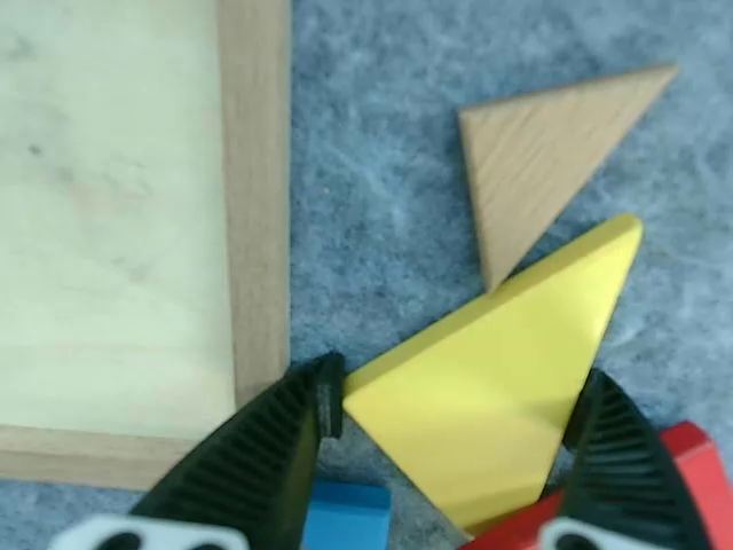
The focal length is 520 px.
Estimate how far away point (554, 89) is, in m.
0.08
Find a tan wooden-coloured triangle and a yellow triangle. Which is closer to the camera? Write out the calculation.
Tan wooden-coloured triangle: pixel (535, 146), depth ≈ 8.4 cm
Yellow triangle: pixel (470, 403), depth ≈ 10.6 cm
Comparison: 8.4 < 10.6
Closer: tan wooden-coloured triangle
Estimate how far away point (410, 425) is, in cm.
10.8
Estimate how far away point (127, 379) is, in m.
0.11
